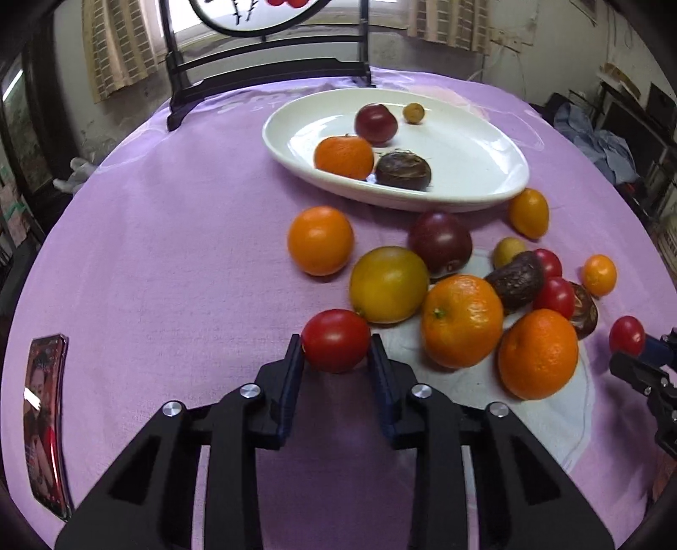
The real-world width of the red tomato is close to 2.9 cm.
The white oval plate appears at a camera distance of 24.5 cm.
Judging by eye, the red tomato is 10.5 cm from the camera.
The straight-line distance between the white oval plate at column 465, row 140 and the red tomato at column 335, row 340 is 28.0 cm.
